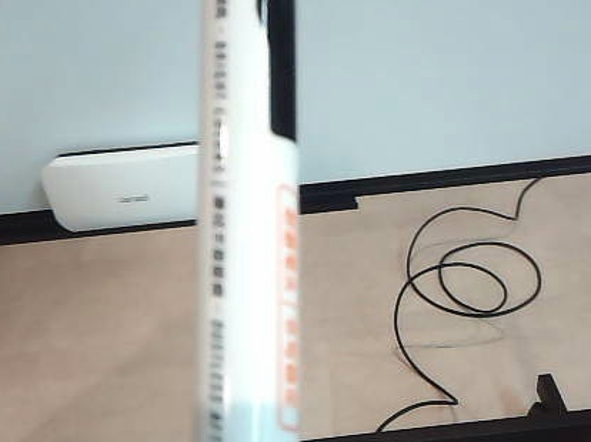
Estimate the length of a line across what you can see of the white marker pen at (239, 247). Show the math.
True size ~ 1.3 cm
Endpoints: (199, 248), (297, 247)
Apparent size = sqrt((297 - 199)**2 + (248 - 247)**2) = 98 px
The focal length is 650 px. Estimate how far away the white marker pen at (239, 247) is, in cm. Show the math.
Distance from the camera = focal length * true size / apparent size = 650 * 1.3 / 98 = 8.6 cm
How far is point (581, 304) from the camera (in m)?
1.36
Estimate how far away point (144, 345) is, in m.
1.40
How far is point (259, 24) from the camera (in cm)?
8.8
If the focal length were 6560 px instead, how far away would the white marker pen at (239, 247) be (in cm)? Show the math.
Distance from the camera = focal length * true size / apparent size = 6560 * 1.3 / 98 = 87.0 cm
